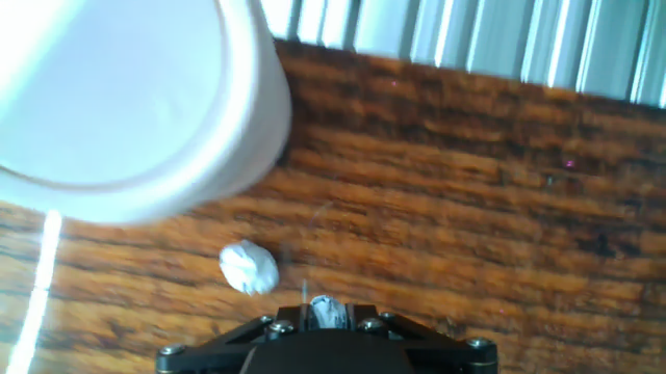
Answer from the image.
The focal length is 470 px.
[request] How far does the camera sit from pixel (634, 220)? Reply in plain English.
[reply] Around 14.0 inches.
[request] Work out how far pixel (212, 279) is from the camera's viewpoint. Reply in plain English.
[reply] 14.2 inches, roughly.
[request] Quick check: how far is pixel (352, 295) from pixel (465, 188)? Reply in plain English.
[reply] Roughly 4.7 inches in a straight line.
[request] How far apart are pixel (634, 220) and pixel (113, 260) in real space, point to point? Reply in plain English.
[reply] I get 15.6 inches.
[request] Compute the depth of pixel (583, 111) in camera coordinates. Reply in plain English.
[reply] Approximately 14.0 inches.
[request] Measure how far pixel (212, 279) and pixel (583, 111) are from each other. Reply in plain English.
[reply] 12.1 inches or so.
